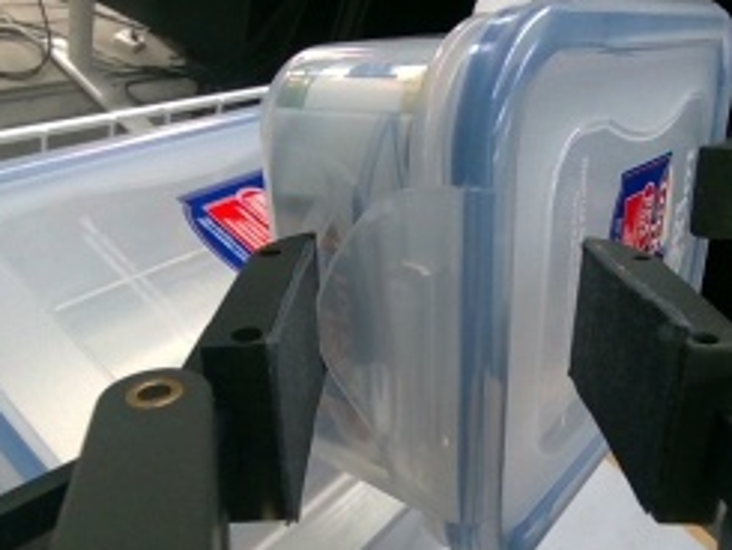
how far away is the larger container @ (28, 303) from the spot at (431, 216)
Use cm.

11

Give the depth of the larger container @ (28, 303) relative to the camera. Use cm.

16

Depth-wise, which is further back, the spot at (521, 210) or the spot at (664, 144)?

spot at (664, 144)

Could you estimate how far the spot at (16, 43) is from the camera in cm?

196

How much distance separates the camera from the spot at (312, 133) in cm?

12

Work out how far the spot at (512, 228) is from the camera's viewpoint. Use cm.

10

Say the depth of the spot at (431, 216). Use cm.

10

